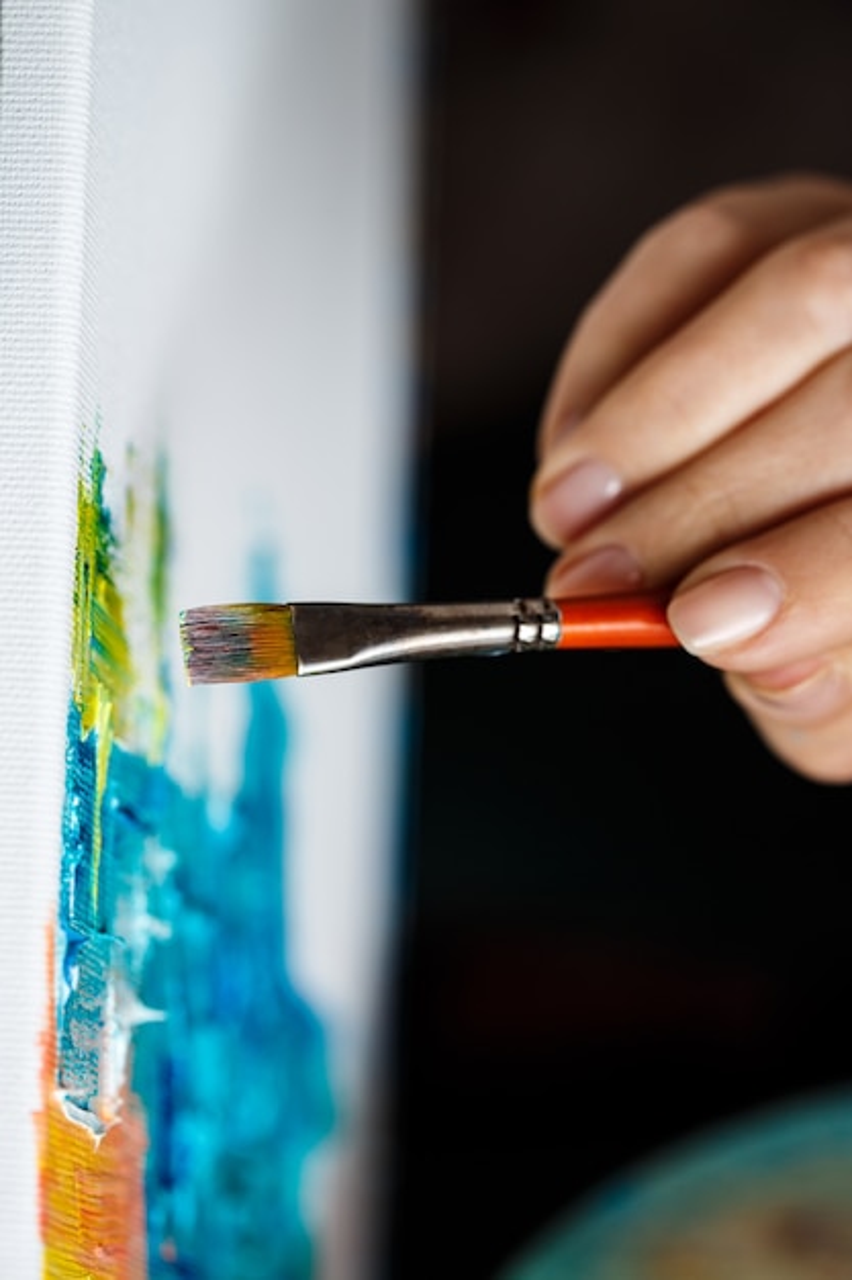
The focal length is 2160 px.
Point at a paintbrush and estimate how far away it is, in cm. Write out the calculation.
Position in the image: (405, 632)
Opposite edges: (184, 645), (663, 620)
Apparent span = sqrt((663 - 184)**2 + (645 - 620)**2) = 480 px
Actual span ~ 5.8 cm
Distance = focal length * actual span / apparent span = 2160 * 5.8 / 480 = 26.1 cm
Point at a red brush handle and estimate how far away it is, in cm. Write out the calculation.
Position in the image: (616, 622)
Opposite edges: (562, 622), (671, 628)
Apparent span = sqrt((671 - 562)**2 + (628 - 622)**2) = 109 px
Actual span ~ 1.4 cm
Distance = focal length * actual span / apparent span = 2160 * 1.4 / 109 = 27.7 cm
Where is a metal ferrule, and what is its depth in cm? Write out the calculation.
Position in the image: (417, 632)
Opposite edges: (295, 638), (558, 624)
Apparent span = sqrt((558 - 295)**2 + (638 - 624)**2) = 263 px
Actual span ~ 3.2 cm
Distance = focal length * actual span / apparent span = 2160 * 3.2 / 263 = 26.3 cm
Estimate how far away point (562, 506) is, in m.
0.304
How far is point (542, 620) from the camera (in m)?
0.267
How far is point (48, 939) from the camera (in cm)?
22.8
